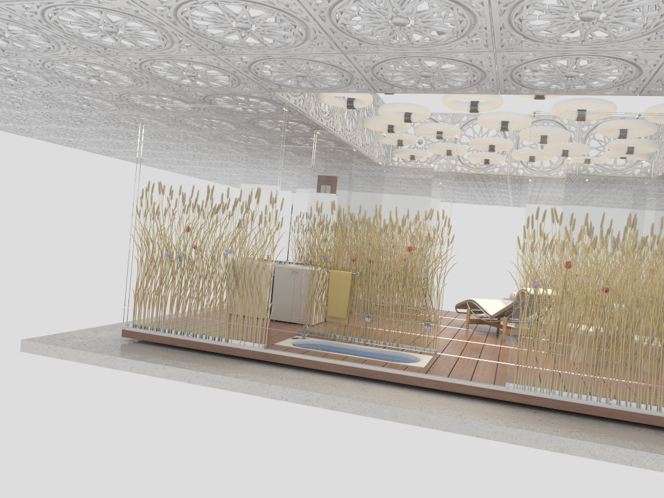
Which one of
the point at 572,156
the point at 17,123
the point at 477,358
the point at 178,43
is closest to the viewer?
the point at 178,43

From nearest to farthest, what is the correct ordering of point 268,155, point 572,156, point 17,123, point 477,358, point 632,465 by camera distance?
point 632,465 → point 572,156 → point 268,155 → point 477,358 → point 17,123

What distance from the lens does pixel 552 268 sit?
5.29m

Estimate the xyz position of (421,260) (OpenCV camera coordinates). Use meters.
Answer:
(1.07, 0.14, 6.91)

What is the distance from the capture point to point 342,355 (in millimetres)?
6246

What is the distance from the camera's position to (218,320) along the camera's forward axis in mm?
6334

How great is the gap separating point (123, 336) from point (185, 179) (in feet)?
6.55

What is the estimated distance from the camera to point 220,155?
6.35m

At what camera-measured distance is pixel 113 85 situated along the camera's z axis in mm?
6695

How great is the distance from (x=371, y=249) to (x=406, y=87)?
2184mm

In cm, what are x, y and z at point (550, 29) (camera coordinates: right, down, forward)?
(206, -207, 542)

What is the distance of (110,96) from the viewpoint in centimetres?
730

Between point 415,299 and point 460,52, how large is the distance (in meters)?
3.24

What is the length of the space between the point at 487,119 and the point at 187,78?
155 inches

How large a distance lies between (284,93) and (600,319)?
415 centimetres

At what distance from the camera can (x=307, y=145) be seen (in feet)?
32.2

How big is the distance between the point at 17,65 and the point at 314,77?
329cm

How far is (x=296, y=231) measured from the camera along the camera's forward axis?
8.72m

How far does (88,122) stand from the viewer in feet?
31.0

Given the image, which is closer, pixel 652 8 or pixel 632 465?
pixel 632 465

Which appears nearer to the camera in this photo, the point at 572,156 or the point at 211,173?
the point at 572,156

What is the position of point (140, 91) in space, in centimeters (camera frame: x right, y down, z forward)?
(-228, -188, 684)
